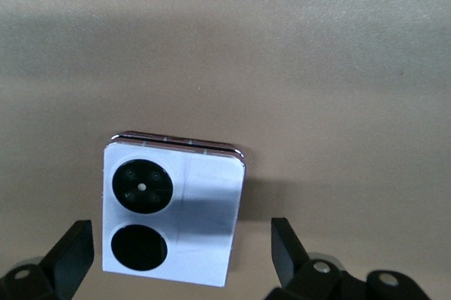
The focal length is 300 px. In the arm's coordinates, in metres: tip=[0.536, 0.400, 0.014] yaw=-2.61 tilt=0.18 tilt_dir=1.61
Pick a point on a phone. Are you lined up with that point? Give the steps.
Phone: at (173, 210)
Where the gripper would land: (182, 222)
Gap right in the image ~ -0.005 m
Gap up in the image ~ 0.008 m
Image right, in the arm's axes = (cos(yaw), sin(yaw)) = (cos(-2.61), sin(-2.61)) = (-0.862, -0.507)
Image up, in the arm's axes = (-sin(yaw), cos(yaw)) = (0.507, -0.862)
Move = gap right * image right + gap up * image up = -0.005 * (-0.862, -0.507) + 0.008 * (0.507, -0.862) = (0.008, -0.004) m
Goal = tip + move = (0.536, 0.400) + (0.008, -0.004) = (0.544, 0.396) m
Distance to move = sqrt(0.008**2 + (-0.004)**2) = 0.009 m
Lined up (within 0.02 m)? 0.009 < 0.02, so yes
